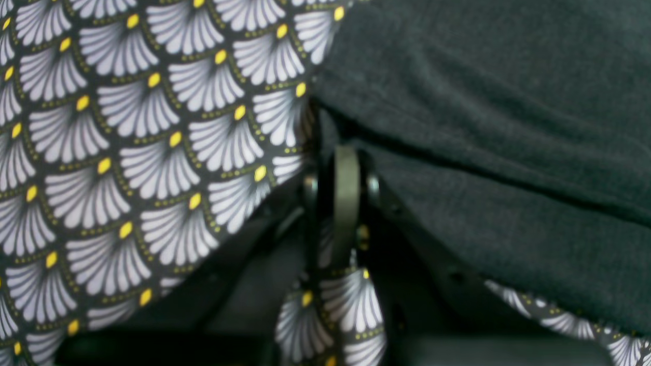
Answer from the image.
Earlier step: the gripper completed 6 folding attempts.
how far the patterned cloth @ x=125, y=152 from the spot @ x=488, y=126
I need it in mm. -> My estimate is 154mm.
Estimate depth: the spot @ x=488, y=126. I need it in mm. -> The depth is 126mm.
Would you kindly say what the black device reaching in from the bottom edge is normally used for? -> It is a gripper, normally used for grasping and holding objects.
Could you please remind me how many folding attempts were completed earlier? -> 6 folding attempts
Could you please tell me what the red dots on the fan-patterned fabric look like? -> The dots are yellow, not red.
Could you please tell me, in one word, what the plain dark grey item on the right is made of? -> Fabric
Checking: how far is the patterned cloth @ x=125, y=152 from my camera right now, in mm? -> Depth: 113mm.
